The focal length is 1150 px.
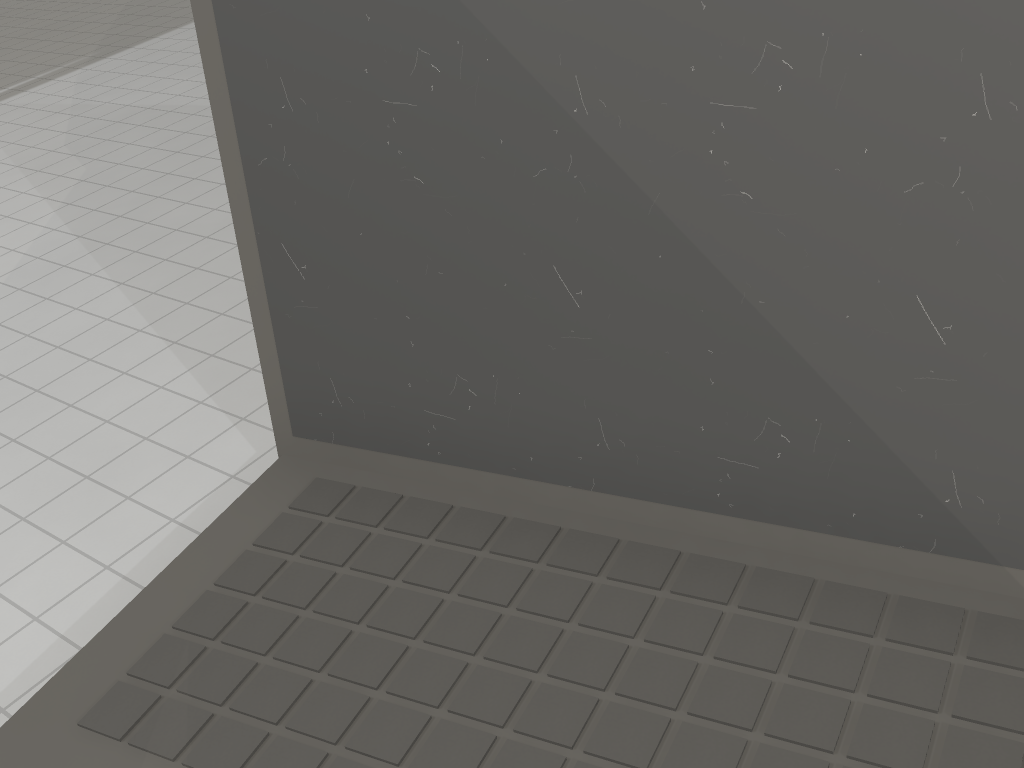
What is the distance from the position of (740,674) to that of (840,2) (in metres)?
0.160

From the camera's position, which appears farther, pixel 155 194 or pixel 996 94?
pixel 155 194

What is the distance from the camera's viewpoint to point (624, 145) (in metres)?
0.294

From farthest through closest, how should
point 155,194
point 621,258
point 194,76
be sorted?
point 194,76 → point 155,194 → point 621,258

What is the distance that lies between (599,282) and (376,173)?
2.95 inches

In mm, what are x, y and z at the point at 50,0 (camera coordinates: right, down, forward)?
(-517, -430, 1291)

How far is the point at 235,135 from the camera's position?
1.169ft

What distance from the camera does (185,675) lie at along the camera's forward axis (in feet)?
1.045

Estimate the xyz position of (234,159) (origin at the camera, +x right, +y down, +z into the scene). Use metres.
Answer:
(-0.087, -0.070, 0.360)

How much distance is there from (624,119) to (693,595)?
0.127 metres

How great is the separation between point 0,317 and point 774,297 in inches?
16.94

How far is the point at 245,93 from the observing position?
34.7cm

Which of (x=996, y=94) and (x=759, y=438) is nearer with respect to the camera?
(x=996, y=94)

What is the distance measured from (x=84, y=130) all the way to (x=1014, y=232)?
72.7 cm

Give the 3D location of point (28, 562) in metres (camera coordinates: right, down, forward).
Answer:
(-0.166, 0.061, 0.396)

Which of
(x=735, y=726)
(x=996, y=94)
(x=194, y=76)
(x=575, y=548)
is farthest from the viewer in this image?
(x=194, y=76)

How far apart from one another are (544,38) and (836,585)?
0.161 meters

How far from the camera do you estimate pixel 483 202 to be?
12.65 inches

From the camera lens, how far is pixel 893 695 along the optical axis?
0.888 feet

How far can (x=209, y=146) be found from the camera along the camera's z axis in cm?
75.0

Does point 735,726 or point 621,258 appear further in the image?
point 621,258

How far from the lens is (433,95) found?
31.5 centimetres

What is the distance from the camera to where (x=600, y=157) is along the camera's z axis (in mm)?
298
